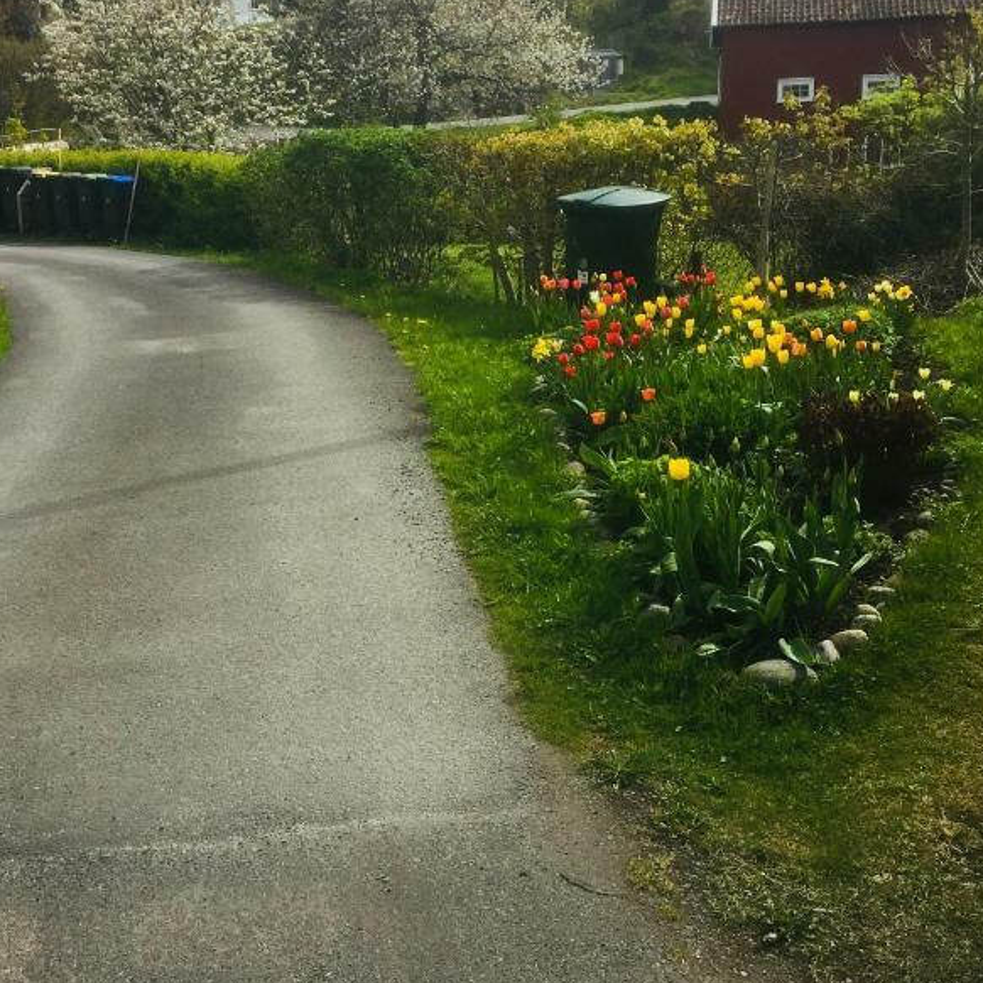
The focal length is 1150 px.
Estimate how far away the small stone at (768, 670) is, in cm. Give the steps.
Endpoints: (741, 674), (802, 674)
Real size ≈ 24.6 cm
Apparent size = 802 - 741 = 61 px
Depth = focal length × real size / apparent size = 1150 × 24.6 / 61 = 463.8 cm
